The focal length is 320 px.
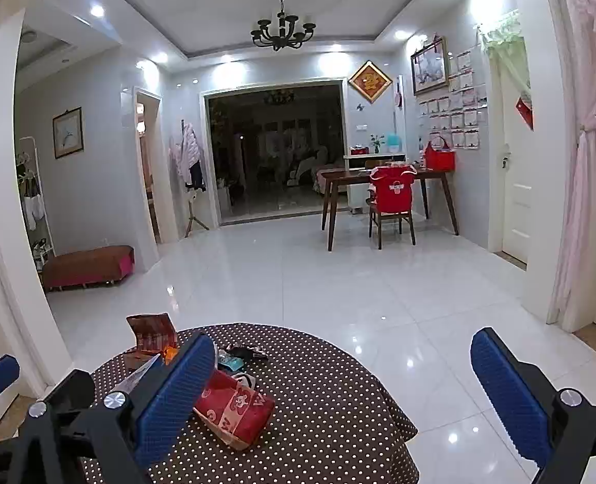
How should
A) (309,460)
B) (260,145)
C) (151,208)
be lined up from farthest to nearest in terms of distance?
(260,145) > (151,208) > (309,460)

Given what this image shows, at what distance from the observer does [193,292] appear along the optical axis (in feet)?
8.37

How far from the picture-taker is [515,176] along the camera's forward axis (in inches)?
86.31

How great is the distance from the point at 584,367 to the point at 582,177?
954mm

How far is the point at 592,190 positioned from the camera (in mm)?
1026

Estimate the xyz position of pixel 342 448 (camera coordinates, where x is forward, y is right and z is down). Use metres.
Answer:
(0.341, 0.048, 0.264)

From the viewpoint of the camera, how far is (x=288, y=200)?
17.572 ft

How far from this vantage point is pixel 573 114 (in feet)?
3.37

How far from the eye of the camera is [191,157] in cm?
421.8

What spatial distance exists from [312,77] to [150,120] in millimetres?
2385

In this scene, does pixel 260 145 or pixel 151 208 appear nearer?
pixel 151 208

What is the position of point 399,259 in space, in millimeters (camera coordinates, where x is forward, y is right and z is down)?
(2733, 904, 154)

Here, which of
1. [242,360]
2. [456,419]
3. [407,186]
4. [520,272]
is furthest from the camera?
[407,186]

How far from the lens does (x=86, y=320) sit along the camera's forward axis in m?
2.18

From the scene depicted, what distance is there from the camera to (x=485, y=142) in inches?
94.56

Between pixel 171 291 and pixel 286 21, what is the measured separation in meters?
2.84

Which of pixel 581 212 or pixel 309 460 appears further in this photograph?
pixel 581 212

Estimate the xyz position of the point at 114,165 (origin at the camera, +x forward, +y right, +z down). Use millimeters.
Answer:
(2901, -1967, -792)

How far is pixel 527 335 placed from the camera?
1.36 meters

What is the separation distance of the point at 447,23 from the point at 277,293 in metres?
3.15

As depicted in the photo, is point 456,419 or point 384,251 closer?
point 456,419

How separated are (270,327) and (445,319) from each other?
1441 mm

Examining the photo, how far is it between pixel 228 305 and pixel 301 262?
906 mm
